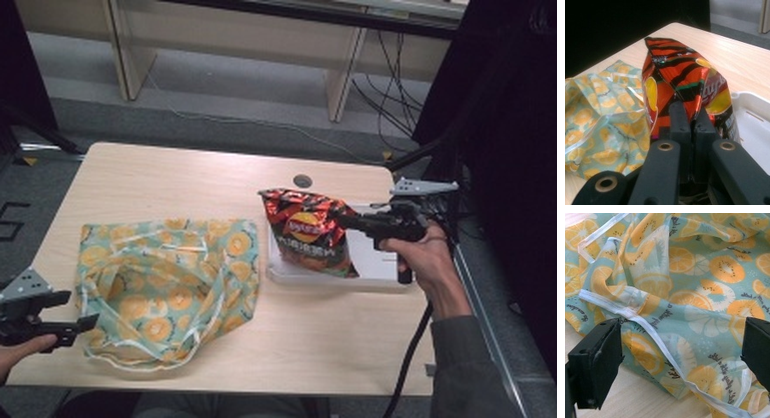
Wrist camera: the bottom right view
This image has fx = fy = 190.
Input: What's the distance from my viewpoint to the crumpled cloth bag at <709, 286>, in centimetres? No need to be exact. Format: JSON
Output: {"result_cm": 22}
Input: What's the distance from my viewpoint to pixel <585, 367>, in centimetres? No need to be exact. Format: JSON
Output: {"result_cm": 7}
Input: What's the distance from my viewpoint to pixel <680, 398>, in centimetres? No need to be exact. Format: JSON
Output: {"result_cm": 14}
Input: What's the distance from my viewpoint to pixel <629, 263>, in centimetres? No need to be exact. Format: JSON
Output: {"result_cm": 16}
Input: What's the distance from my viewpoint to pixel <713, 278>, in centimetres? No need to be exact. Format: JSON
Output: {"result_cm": 23}
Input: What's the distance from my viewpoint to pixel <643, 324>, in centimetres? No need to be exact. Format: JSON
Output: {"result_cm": 12}
